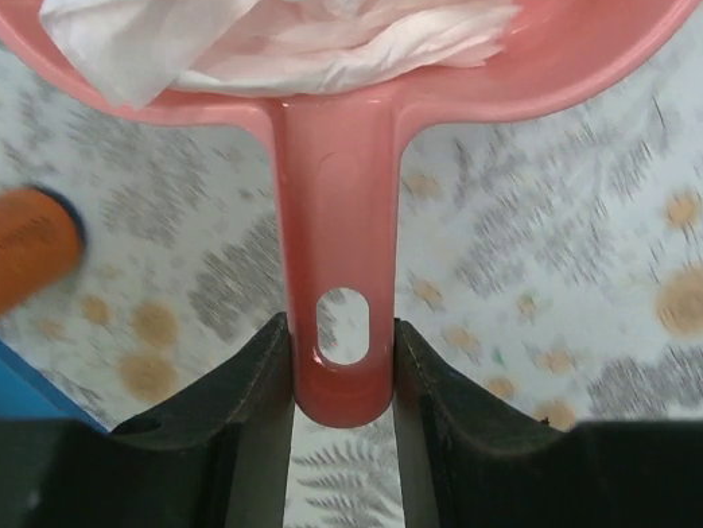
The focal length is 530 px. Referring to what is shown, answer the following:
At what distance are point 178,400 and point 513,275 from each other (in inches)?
9.19

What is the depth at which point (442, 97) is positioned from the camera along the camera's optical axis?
10.2 centimetres

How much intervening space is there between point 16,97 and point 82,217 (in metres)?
0.070

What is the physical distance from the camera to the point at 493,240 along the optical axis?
10.99 inches

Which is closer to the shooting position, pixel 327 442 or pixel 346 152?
pixel 346 152

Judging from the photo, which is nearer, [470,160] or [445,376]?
[445,376]

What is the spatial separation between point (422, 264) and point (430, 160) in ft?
0.186

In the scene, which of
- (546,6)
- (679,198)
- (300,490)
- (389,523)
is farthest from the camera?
(679,198)

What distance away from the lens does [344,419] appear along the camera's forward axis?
0.135 meters

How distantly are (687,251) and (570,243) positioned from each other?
2.33 inches

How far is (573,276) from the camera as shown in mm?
282

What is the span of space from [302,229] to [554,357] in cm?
23.3

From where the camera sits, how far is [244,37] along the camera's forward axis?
0.099m

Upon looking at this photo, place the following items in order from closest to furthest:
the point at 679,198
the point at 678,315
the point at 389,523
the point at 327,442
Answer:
the point at 389,523 < the point at 679,198 < the point at 678,315 < the point at 327,442

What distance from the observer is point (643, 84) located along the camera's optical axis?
0.796 feet

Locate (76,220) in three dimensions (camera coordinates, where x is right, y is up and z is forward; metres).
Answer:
(-0.158, 0.025, 0.301)

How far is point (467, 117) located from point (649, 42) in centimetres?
3.4

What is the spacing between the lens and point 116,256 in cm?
30.8

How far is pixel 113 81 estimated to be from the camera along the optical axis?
0.299 ft

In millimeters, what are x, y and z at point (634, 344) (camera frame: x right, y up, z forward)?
(158, -45, 294)

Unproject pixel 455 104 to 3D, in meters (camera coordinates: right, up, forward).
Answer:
(0.020, 0.031, 0.101)

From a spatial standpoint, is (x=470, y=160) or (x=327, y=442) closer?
(x=470, y=160)

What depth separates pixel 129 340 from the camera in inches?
12.98
